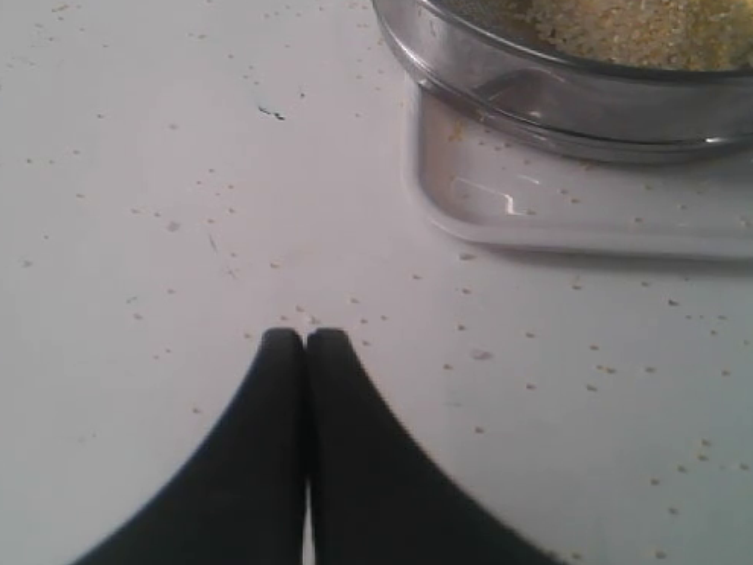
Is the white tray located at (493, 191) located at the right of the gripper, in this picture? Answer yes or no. Yes
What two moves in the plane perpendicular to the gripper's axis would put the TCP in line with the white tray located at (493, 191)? 0.074 meters to the right, then 0.029 meters down
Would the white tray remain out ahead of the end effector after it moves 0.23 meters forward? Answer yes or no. No
